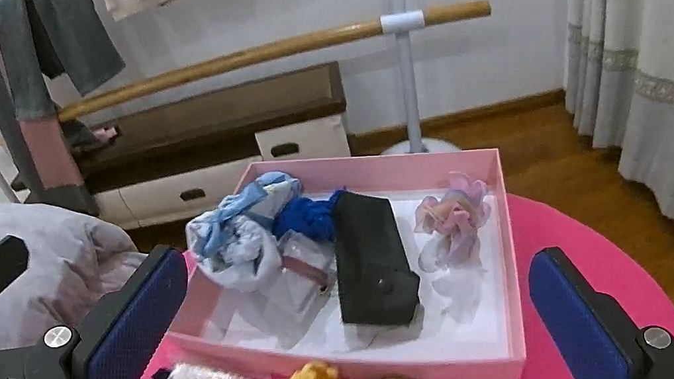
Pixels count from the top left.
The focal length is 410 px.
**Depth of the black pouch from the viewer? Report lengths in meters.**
0.345 m

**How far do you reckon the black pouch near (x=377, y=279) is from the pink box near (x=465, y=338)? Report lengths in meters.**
0.095 m

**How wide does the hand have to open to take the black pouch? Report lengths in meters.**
0.065 m

